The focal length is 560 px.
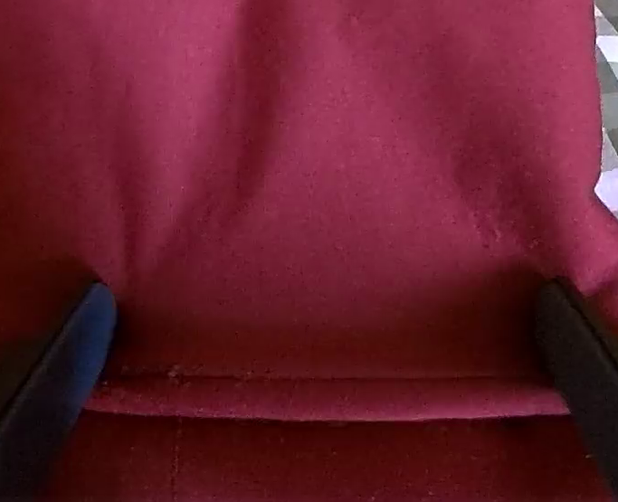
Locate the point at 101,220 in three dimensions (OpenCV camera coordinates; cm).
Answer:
(-4.4, -0.5, 11.4)

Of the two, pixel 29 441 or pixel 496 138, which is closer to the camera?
pixel 29 441

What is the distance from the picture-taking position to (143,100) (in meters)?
0.125

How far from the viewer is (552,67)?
11.6 cm

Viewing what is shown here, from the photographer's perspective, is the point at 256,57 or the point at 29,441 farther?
the point at 256,57

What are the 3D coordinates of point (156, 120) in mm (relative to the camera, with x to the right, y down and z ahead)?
(-35, -29, 122)

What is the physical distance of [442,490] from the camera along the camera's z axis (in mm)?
98

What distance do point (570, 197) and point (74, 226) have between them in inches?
4.17

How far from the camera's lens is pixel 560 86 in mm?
115

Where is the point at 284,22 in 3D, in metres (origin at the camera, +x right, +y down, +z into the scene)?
(-0.006, -0.057, 0.130)

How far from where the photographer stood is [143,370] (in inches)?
4.12

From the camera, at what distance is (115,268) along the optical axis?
0.366 ft

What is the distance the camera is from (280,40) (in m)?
0.128

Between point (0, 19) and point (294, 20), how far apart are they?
3.42 inches

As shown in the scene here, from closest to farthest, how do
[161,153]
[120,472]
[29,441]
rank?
[29,441] → [120,472] → [161,153]

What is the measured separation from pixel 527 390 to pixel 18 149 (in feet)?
0.405

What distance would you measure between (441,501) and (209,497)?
4.3cm

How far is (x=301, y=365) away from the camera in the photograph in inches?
4.10

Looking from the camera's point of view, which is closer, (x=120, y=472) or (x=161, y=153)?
(x=120, y=472)

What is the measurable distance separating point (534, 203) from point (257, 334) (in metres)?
0.062

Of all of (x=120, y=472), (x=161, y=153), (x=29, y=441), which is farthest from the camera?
(x=161, y=153)

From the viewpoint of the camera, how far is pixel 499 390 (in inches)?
4.05

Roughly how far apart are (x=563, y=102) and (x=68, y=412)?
120 mm
